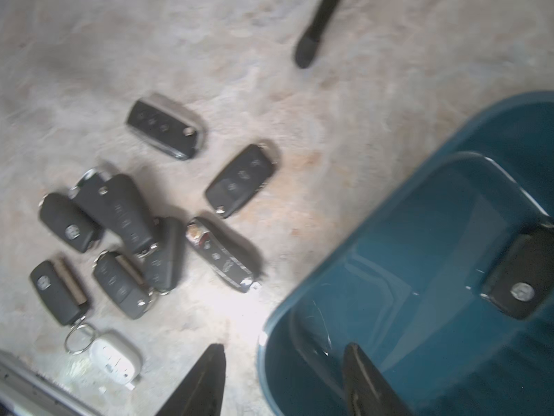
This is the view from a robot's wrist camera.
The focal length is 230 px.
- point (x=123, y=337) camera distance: 24.9 cm
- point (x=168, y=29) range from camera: 23.6 cm
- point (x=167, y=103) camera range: 23.8 cm
